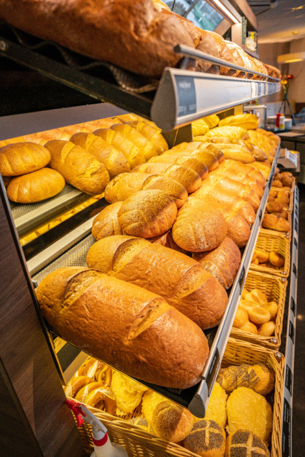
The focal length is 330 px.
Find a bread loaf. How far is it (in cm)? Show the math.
Location: (123, 326)
Edge pixels: (40, 283), (202, 367)
Size in pixels = sqrt((202 - 40)**2 + (367 - 283)**2) = 182 px
True size ~ 29.3 cm
Distance from the camera = focal length * true size / size in pixels = 330 * 29.3 / 182 = 53.1 cm
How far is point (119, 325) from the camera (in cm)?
52.5
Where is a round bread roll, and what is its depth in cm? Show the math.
Location: (147, 214)
Edge pixels: (119, 222), (176, 206)
Size in pixels = sqrt((176 - 119)**2 + (222 - 206)**2) = 59 px
True size ~ 12.8 cm
Distance from the camera = focal length * true size / size in pixels = 330 * 12.8 / 59 = 71.6 cm
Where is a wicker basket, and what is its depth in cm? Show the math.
Location: (271, 295)
Edge pixels: (261, 345), (269, 275)
Size in pixels = sqrt((269 - 261)**2 + (345 - 275)**2) = 70 px
True size ~ 26.9 cm
Distance from the camera = focal length * true size / size in pixels = 330 * 26.9 / 70 = 126.8 cm
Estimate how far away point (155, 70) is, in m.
0.440
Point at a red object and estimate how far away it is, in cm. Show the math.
Location: (76, 410)
Edge pixels: (68, 398), (82, 422)
Size in pixels = sqrt((82 - 68)**2 + (422 - 398)**2) = 28 px
True size ~ 5.2 cm
Distance from the camera = focal length * true size / size in pixels = 330 * 5.2 / 28 = 61.3 cm
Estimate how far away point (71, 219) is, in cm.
83.8
